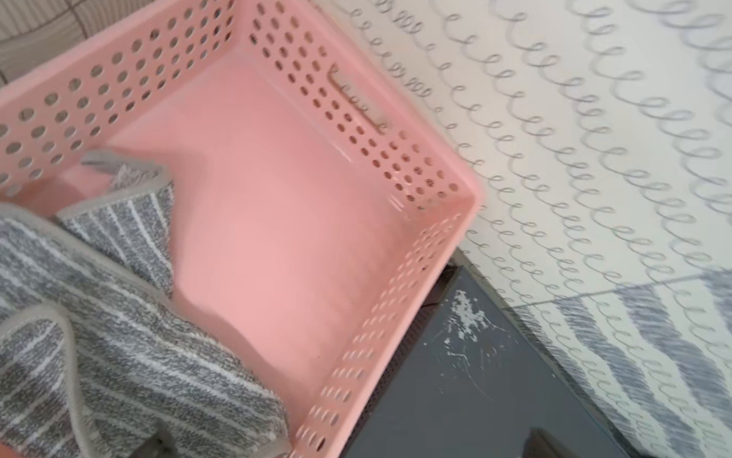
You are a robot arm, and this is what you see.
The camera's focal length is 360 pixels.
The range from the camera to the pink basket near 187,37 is 26.5 cm.
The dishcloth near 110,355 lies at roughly 21.0 cm from the camera.
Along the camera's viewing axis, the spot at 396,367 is 26.9 cm out.
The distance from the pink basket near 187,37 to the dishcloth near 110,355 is 21.2 cm.
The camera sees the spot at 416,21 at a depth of 26.2 cm.
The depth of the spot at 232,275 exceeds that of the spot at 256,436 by 4.5 cm.
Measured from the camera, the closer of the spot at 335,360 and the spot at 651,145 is the spot at 651,145.
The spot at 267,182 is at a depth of 30.7 cm.
